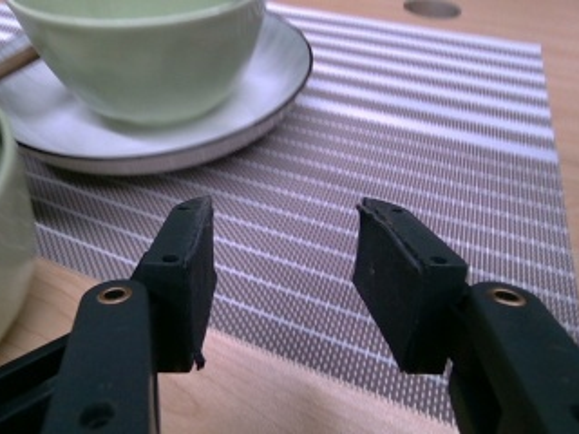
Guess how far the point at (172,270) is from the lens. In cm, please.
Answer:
7.1 centimetres or so.
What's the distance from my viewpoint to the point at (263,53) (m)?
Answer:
About 0.251 metres from the camera.
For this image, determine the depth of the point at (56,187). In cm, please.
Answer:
The camera is 18.2 centimetres from the point at (56,187).
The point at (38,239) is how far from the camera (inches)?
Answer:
It's roughly 6.3 inches from the lens.
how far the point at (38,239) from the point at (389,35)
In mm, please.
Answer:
It comes to 287 millimetres.
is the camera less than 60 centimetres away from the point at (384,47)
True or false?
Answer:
True.
